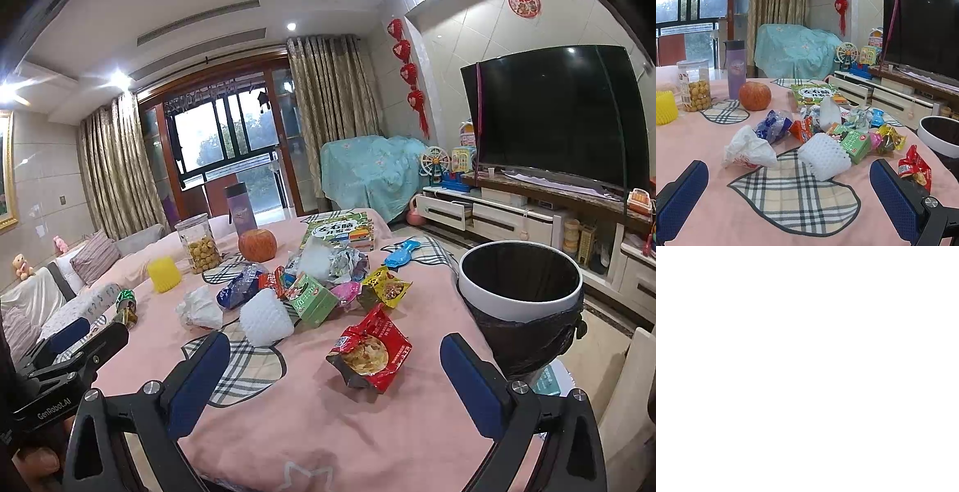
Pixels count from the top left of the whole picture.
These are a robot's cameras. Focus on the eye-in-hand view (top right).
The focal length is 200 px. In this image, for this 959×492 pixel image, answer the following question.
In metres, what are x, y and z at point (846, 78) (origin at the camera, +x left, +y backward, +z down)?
(-0.409, -1.967, -0.457)

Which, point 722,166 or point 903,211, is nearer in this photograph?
point 903,211

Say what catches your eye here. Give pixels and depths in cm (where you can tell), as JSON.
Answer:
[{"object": "TV", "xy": [944, 39], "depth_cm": 116.4}, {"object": "red snack packet", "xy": [915, 170], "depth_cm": 25.9}, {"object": "yellow foam sleeve", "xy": [662, 107], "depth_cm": 38.8}, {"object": "cookie jar", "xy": [694, 90], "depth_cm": 48.3}, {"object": "red apple", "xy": [755, 95], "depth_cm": 51.0}, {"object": "white foam net", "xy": [824, 159]}]

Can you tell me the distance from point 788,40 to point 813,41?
29.5cm

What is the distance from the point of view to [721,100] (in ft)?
1.911

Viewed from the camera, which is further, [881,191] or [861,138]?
[861,138]

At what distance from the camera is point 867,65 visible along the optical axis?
1.795 m

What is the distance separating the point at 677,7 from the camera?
2715 millimetres

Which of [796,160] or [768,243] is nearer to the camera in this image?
[768,243]

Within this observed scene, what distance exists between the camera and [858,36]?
209.3cm

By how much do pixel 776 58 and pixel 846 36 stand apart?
2.909 ft

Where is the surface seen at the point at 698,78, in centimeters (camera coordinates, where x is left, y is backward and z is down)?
(31.3, -48.9, -12.3)

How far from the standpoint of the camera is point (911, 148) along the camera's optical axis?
30.0 centimetres

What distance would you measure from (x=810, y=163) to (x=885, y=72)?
59.63 inches

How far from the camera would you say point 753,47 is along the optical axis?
246.1cm

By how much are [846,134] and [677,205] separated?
317mm

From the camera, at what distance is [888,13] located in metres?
1.484

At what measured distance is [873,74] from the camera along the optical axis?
1742 millimetres
